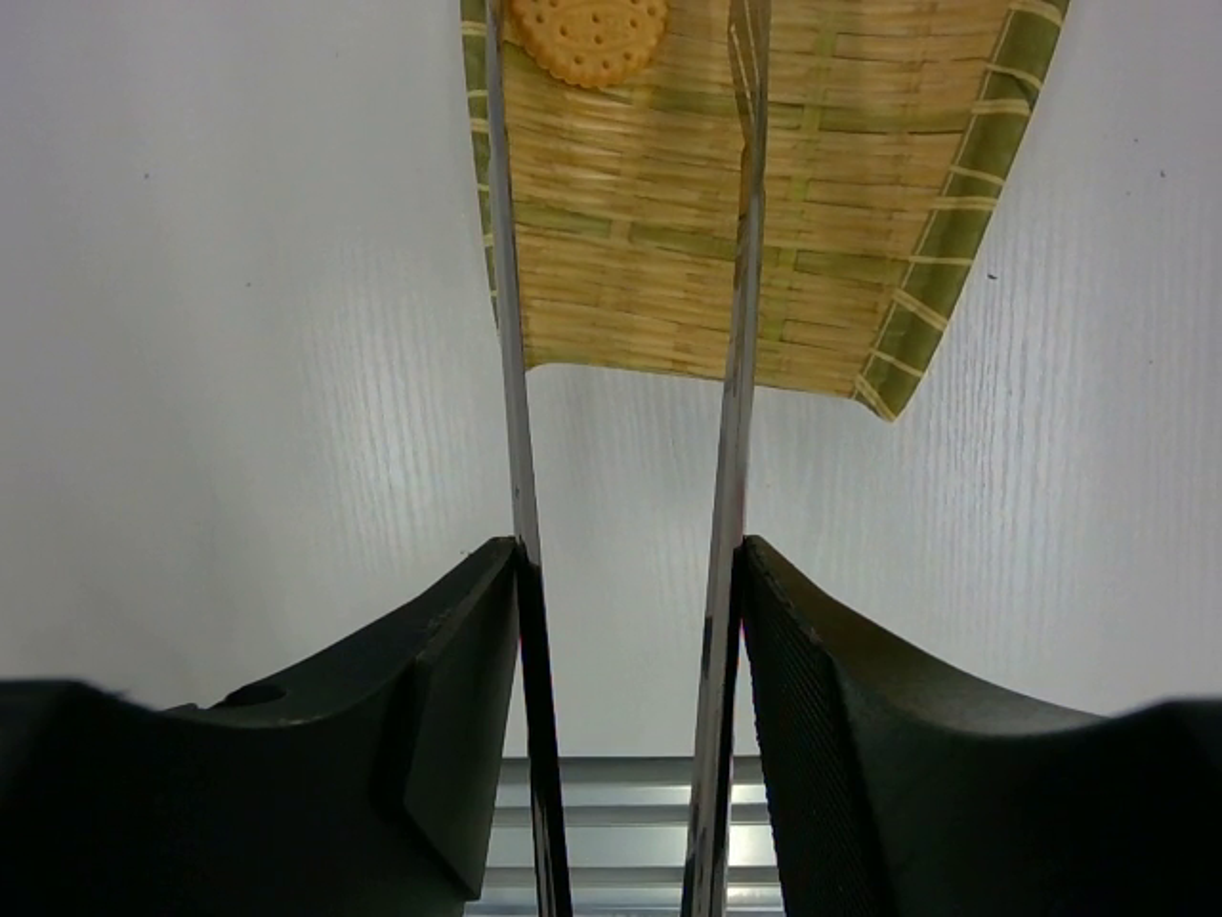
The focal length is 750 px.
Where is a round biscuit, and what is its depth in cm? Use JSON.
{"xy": [589, 35], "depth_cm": 22.5}
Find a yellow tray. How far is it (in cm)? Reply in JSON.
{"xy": [841, 191], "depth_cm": 22.8}
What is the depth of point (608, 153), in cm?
23.3
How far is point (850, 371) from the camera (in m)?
0.230
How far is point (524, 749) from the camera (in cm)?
30.6
